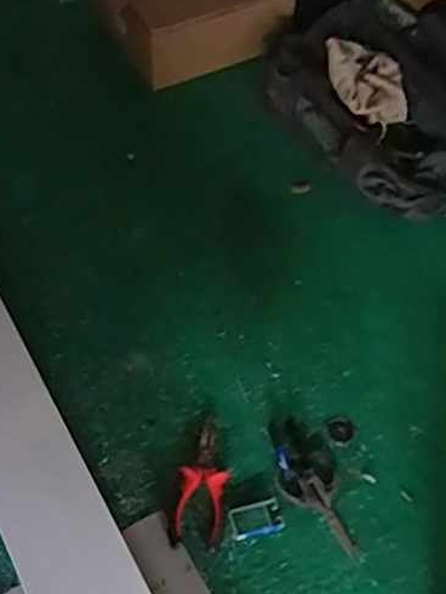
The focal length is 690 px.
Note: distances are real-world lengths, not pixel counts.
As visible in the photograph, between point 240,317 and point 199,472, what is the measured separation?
226mm

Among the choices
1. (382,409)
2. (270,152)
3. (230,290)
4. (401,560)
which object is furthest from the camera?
(270,152)

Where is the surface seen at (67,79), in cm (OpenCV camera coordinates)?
(-25.5, -35.4, 114.1)

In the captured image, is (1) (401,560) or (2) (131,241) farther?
(2) (131,241)

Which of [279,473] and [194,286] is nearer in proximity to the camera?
[279,473]

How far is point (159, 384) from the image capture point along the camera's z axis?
2.689 ft

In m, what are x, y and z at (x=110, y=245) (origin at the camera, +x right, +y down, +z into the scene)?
(-0.156, -0.071, 0.964)

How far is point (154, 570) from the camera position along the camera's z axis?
686 millimetres

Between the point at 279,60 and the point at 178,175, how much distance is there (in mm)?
219

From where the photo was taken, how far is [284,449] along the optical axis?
30.10 inches

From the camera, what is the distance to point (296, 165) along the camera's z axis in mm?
1029

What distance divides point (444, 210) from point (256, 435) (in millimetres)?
424

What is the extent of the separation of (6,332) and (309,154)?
500 millimetres

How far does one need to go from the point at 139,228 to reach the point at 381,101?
1.247 ft

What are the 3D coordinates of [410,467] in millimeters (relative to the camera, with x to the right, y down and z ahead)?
(205, 188, 772)

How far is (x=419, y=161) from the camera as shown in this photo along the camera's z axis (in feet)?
3.194

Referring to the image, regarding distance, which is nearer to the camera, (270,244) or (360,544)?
(360,544)

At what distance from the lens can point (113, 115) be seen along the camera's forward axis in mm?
1214

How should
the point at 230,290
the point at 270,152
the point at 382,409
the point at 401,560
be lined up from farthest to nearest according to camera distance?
the point at 270,152
the point at 230,290
the point at 382,409
the point at 401,560

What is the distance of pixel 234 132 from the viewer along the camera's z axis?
3.548 feet

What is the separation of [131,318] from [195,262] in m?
0.128

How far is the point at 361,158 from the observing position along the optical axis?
3.186 feet

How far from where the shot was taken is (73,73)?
45.03 inches
